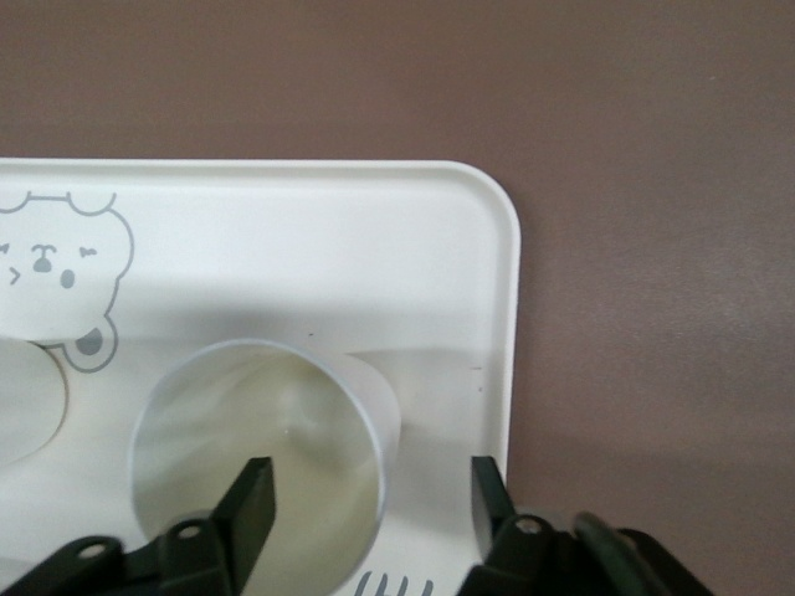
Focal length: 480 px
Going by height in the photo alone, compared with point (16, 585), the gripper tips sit higher.
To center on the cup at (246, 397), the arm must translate left.
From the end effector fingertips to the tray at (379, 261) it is 90 mm.
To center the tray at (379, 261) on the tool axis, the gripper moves 2 mm to the right and 71 mm up.
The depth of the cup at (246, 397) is 198 mm.
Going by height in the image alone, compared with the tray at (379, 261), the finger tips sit lower.
